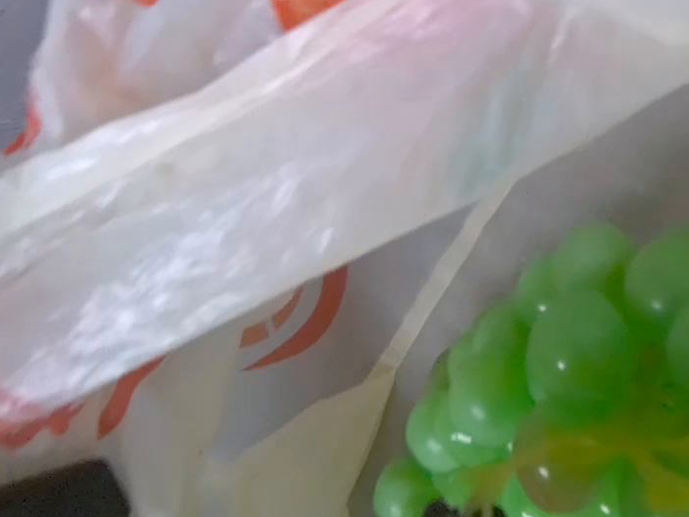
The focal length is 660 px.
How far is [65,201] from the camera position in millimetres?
129

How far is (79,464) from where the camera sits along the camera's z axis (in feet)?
0.547

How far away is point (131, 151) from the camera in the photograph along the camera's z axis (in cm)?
12.1

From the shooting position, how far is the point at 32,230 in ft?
0.436
